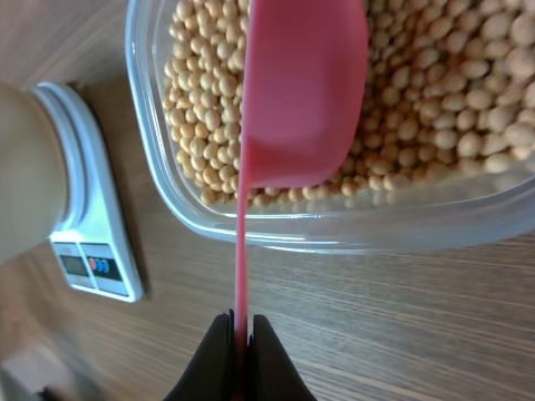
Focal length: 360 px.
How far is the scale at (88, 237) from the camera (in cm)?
35.2
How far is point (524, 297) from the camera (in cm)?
14.3
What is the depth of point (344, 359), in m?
0.21
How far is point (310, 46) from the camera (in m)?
0.10
